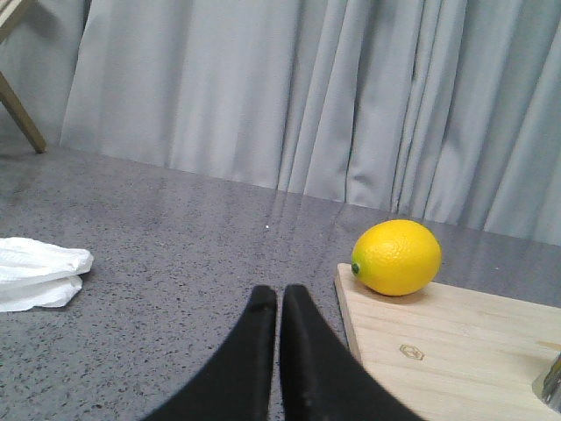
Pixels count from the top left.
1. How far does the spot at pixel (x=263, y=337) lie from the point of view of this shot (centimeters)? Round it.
8
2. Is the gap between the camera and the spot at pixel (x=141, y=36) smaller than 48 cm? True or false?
false
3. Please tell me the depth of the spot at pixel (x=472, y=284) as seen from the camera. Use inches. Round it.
21
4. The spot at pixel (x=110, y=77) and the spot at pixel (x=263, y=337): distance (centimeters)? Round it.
71
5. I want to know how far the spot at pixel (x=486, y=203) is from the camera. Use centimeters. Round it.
79
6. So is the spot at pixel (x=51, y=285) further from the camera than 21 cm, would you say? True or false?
true
